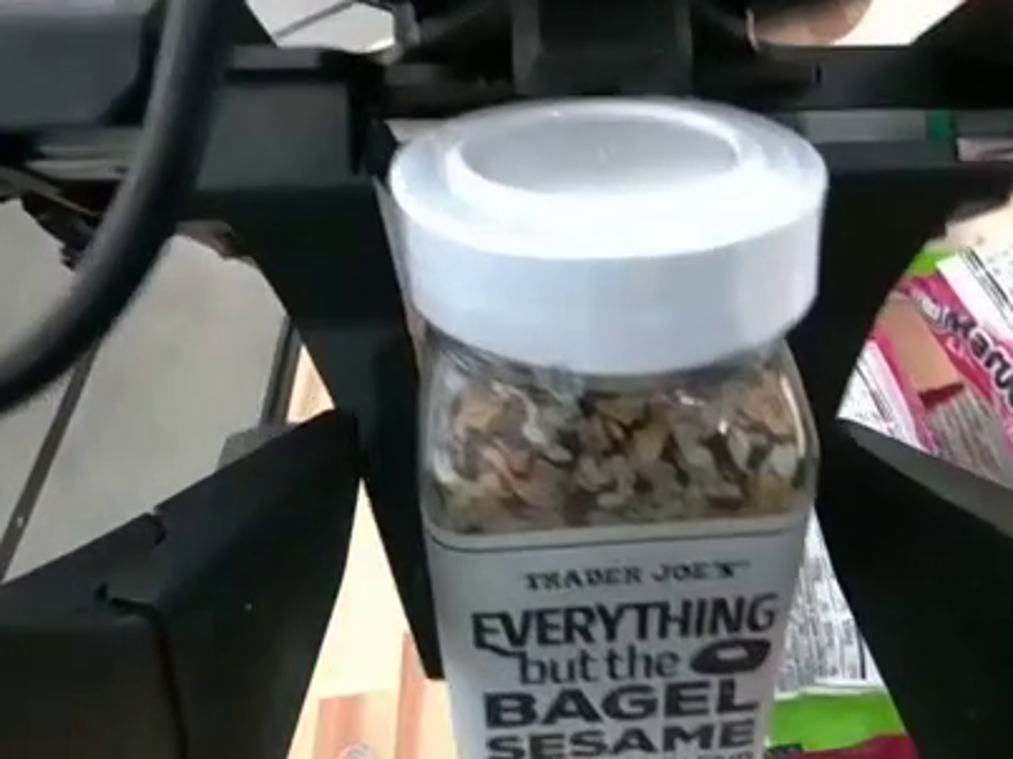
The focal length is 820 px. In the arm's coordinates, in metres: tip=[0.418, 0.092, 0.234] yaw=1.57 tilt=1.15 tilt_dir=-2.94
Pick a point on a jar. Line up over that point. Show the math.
Jar: at (607, 458)
Spot straight below the gripper: (594, 450)
Error right in the image ≈ 0.009 m
Error up in the image ≈ -0.017 m
Image right, in the arm's axes = (cos(yaw), sin(yaw)) = (cos(1.57), sin(1.57)) = (0.001, 1.000)
Image up, in the arm's axes = (-sin(yaw), cos(yaw)) = (-1.000, 0.001)
Move = error right × image right + error up × image up = 0.009 × (0.001, 1.000) + (-0.017) × (-1.000, 0.001) = (0.017, 0.009) m
Target = tip + move = (0.418, 0.092) + (0.017, 0.009) = (0.435, 0.101) m
Length of the move = √(0.017² + 0.009²) = 0.019 m
Lined up already (within 0.02 m)? 0.019 < 0.02, so yes
